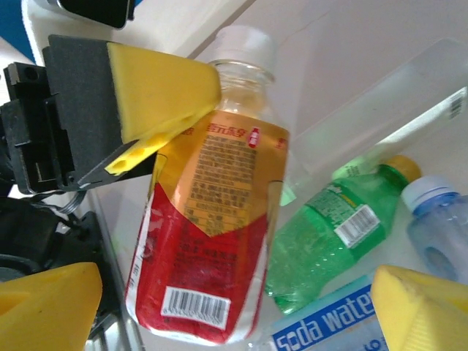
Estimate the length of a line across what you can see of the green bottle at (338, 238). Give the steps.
Real size ≈ 5.6 cm
Opposite edges: (307, 202), (358, 260)
Apparent size = sqrt((358 - 307)^2 + (260 - 202)^2) = 77 px
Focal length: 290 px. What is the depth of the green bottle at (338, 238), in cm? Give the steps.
Depth = focal length * real size / apparent size = 290 * 5.6 / 77 = 21.1 cm
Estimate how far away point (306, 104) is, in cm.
36.4
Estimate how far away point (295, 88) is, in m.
0.389
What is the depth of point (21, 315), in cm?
6.2
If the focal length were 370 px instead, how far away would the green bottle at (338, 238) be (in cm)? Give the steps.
Depth = focal length * real size / apparent size = 370 * 5.6 / 77 = 26.9 cm
